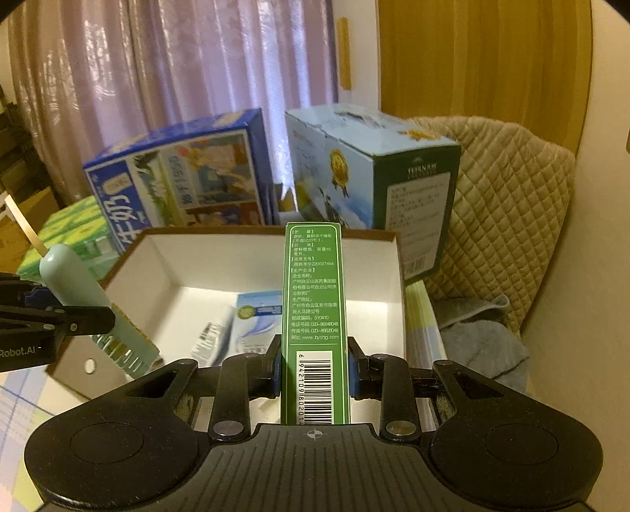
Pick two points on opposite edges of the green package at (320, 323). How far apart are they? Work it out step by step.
True size ≈ 2.6 cm
Edge pixels: (282, 323), (345, 323)
Size in pixels = 345 − 282 = 63 px
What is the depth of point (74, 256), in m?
0.14
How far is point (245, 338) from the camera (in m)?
0.32
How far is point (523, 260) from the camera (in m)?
0.54
